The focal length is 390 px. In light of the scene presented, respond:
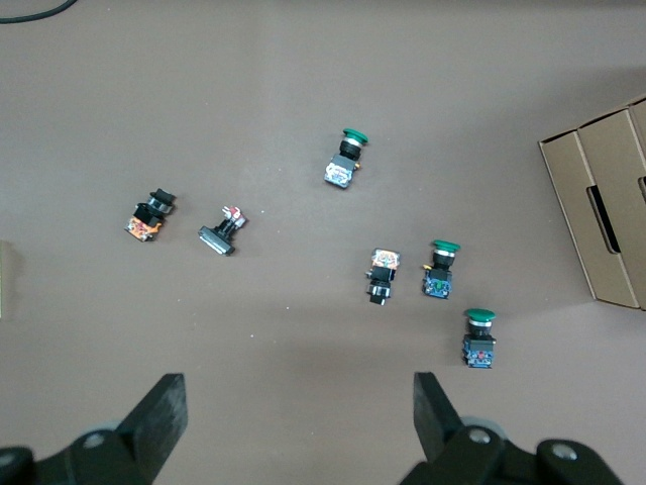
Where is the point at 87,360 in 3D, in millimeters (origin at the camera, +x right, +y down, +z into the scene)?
(-362, 177, 589)

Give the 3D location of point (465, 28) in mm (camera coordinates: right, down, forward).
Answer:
(201, -308, 555)

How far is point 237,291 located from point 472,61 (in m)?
0.476

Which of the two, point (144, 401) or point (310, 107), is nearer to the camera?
point (144, 401)

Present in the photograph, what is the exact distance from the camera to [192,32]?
1.870 feet

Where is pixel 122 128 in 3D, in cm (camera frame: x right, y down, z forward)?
(-30.2, -17.2, 57.8)

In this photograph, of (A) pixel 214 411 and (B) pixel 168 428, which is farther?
(A) pixel 214 411

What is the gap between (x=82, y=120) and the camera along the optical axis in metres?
0.580

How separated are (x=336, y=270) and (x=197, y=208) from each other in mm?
224

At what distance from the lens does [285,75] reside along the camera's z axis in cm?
56.6

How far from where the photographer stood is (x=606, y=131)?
1.401 ft

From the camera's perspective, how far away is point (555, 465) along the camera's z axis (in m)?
0.092

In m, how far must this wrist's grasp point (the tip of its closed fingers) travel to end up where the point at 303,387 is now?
0.441

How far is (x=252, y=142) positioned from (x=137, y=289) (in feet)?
0.912

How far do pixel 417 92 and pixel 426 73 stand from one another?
0.030m

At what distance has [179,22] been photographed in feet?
1.872

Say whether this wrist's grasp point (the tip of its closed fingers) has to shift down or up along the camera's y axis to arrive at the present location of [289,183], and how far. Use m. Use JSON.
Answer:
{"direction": "up", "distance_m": 0.148}

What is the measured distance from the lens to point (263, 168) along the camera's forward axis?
570mm

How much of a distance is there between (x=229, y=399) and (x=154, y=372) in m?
0.120

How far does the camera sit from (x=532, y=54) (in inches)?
21.73

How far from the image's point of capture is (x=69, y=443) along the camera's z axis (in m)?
0.595

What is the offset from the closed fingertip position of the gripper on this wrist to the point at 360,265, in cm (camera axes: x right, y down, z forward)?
(6.2, -2.9, 40.5)

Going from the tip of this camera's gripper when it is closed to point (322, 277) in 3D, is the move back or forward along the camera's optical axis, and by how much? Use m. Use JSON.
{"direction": "forward", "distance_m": 0.407}

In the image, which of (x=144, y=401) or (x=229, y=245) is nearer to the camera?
(x=144, y=401)

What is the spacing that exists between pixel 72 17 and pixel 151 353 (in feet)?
1.688
